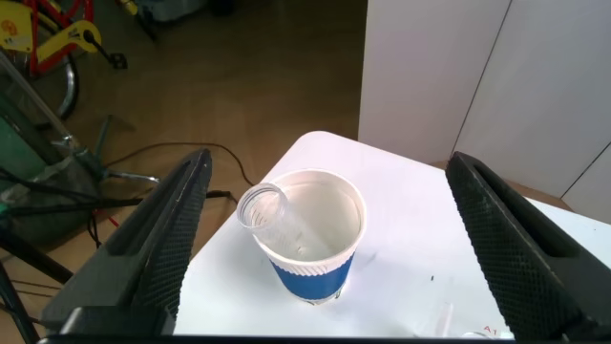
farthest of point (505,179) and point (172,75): point (172,75)
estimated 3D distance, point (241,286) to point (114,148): 1.7 meters
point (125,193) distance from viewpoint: 1.4 meters
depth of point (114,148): 1.7 meters
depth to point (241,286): 0.3 meters
